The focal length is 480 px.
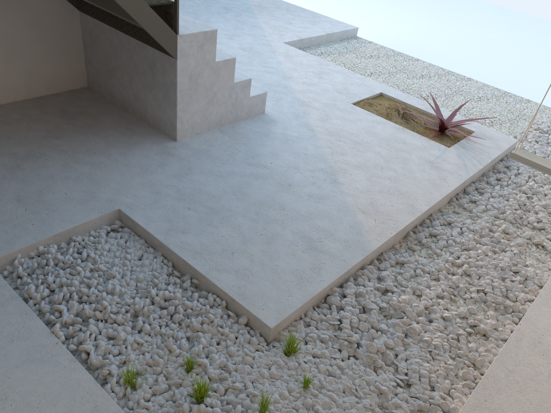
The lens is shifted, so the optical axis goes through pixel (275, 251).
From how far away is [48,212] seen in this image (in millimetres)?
2612

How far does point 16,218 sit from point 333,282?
1.73 meters

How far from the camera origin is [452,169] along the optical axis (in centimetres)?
368

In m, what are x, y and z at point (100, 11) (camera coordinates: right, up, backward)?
(-1.24, 1.70, -3.37)

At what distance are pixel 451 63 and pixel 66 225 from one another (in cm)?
806

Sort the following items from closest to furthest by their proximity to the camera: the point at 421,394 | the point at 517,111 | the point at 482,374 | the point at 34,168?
the point at 421,394 → the point at 482,374 → the point at 34,168 → the point at 517,111

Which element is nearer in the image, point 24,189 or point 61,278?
point 61,278

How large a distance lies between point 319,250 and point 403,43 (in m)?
7.93

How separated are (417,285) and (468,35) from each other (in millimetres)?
9754

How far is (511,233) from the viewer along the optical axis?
326cm

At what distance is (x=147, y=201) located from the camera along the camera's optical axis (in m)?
2.81

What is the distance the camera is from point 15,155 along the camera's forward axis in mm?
3004

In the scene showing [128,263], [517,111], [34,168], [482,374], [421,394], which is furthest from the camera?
[517,111]

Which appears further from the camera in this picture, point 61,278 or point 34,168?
point 34,168

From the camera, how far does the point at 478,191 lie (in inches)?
145

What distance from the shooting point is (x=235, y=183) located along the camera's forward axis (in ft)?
10.2

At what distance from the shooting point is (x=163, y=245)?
255 centimetres

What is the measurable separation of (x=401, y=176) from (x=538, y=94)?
5925 mm

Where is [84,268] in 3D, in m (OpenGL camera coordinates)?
(-0.96, -0.08, -2.39)

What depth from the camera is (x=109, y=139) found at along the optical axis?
10.9ft

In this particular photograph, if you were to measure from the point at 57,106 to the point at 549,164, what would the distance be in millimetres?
3553

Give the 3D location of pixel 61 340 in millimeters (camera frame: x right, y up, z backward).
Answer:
(-932, -386, -2064)

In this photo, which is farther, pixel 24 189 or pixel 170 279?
pixel 24 189
